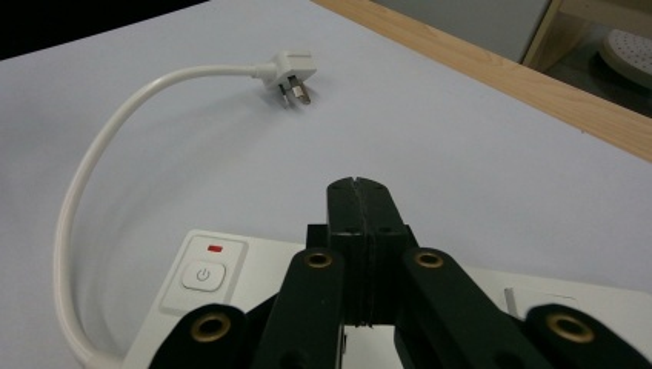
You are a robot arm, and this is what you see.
Is point (x=53, y=94) located more distant from the camera compared to point (x=392, y=36)? Write 1 for yes and 0 for no.

0

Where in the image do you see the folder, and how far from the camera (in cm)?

not in the image

